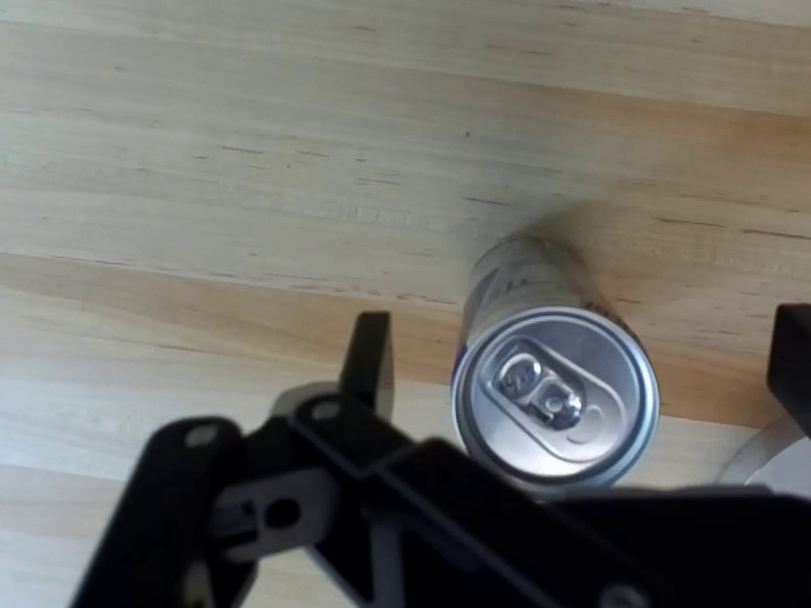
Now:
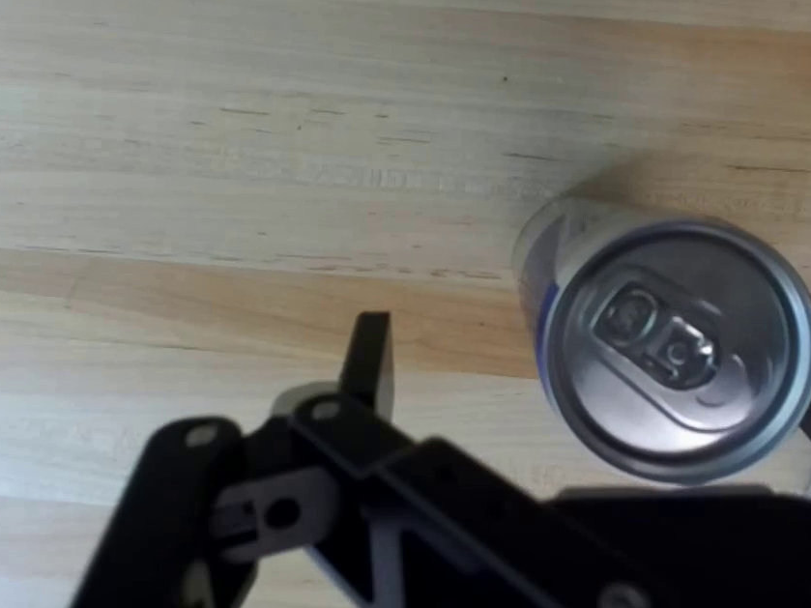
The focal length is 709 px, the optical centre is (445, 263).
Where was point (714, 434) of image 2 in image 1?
[580, 464]
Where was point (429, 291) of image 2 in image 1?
[395, 311]
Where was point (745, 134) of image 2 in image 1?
[672, 192]
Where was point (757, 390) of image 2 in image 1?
[612, 433]
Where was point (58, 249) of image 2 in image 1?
[77, 259]
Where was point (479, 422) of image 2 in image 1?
[434, 424]
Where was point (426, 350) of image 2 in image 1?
hidden
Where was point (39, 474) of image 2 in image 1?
[55, 449]
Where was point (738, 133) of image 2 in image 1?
[666, 191]
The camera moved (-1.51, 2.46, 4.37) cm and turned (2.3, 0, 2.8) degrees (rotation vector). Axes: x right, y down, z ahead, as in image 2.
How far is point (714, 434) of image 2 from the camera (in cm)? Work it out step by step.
In image 1: (580, 464)
Lens distortion: small
Corrected for the turn = (580, 464) rotated by (-2.3, 0, -2.8) degrees = (592, 488)
Parallax in x = 592 - 714 = -122 px
Pixels from centre = 592 - 445 = 147 px
Depth = (focal length * move right - pixels from centre * move ahead) / parallax = (709 * (-1.51) - 147 * 4.37) / (-122) = (-1070.59 - 642.39) / (-122) = -1712.98 / (-122) = 14.0 cm
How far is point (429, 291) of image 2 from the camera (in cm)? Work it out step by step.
In image 1: (395, 311)
Lens distortion: small
Corrected for the turn = (395, 311) rotated by (-2.3, 0, -2.8) degrees = (398, 342)
Parallax in y = 342 - 291 = 51 px
Pixels from centre = 342 - 263 = 79 px
Depth = (focal length * move down - pixels from centre * move ahead) / parallax = (709 * 2.46 - 79 * 4.37) / 51 = (1744.14 - 345.23) / 51 = 1398.91 / 51 = 27.4 cm
